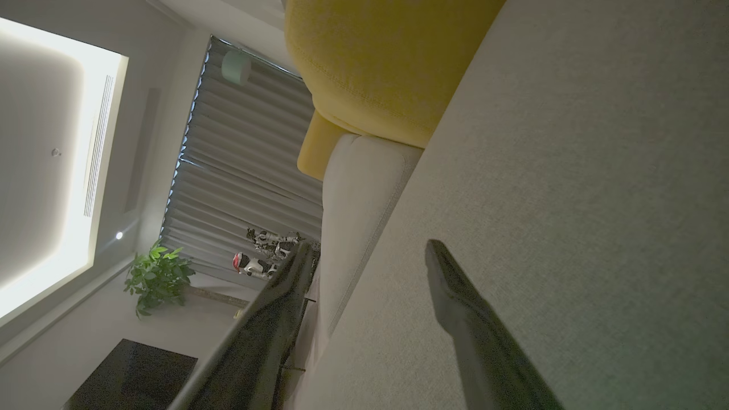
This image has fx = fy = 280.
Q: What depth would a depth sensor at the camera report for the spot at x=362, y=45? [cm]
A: 48 cm
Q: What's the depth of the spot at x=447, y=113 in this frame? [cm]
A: 42 cm
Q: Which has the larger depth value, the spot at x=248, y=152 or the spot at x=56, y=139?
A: The spot at x=248, y=152
